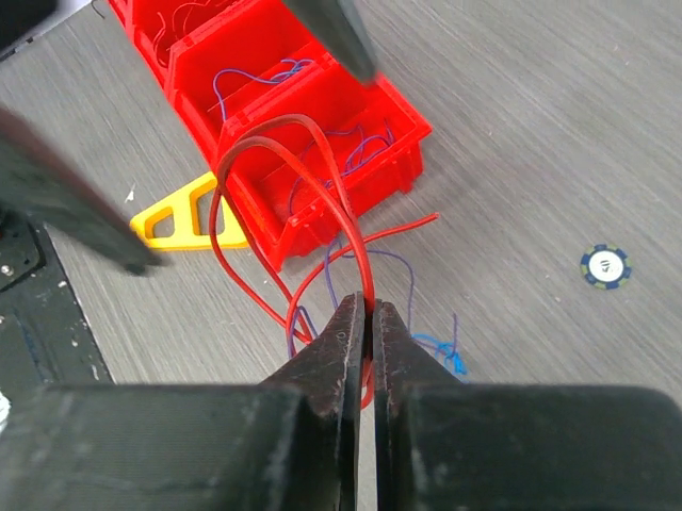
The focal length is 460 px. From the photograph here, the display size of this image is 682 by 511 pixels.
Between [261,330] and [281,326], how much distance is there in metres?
0.020

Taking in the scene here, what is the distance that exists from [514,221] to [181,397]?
41.5 centimetres

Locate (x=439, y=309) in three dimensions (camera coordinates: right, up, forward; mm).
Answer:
(88, -48, 402)

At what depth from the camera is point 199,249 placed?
48.2 cm

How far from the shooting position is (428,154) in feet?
1.493

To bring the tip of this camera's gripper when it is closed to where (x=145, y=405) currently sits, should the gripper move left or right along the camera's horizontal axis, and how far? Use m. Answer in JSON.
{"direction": "left", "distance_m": 0.023}

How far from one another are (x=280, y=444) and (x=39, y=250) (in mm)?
585

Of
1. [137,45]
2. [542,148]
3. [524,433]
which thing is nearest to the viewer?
[524,433]

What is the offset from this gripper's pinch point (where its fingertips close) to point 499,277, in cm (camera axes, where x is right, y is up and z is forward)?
(13.1, -0.2, 24.9)

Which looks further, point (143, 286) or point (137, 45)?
point (137, 45)

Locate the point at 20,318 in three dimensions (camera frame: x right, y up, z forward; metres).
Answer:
(-0.332, -0.066, 0.504)

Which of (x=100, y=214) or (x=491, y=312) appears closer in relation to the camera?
(x=100, y=214)

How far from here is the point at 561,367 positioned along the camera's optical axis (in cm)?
36.1

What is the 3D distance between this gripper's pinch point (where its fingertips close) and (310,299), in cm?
28.9

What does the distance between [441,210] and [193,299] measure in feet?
0.844

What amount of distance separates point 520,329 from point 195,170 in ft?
1.225

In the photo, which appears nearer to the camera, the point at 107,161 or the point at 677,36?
the point at 677,36

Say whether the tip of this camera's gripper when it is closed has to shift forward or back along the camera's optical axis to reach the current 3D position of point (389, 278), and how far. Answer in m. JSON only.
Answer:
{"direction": "forward", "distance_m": 0.274}

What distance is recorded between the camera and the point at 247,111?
16.69 inches

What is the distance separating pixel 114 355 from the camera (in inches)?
18.34

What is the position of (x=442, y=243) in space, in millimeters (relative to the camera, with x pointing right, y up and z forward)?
(95, 11, 422)

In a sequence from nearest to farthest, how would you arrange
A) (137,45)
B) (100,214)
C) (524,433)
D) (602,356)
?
(524,433)
(100,214)
(602,356)
(137,45)

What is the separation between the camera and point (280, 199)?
18.74 inches

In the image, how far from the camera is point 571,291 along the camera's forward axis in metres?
0.379

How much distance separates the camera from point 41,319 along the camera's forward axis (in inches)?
19.65

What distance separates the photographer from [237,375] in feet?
1.404

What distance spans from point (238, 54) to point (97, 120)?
206 mm
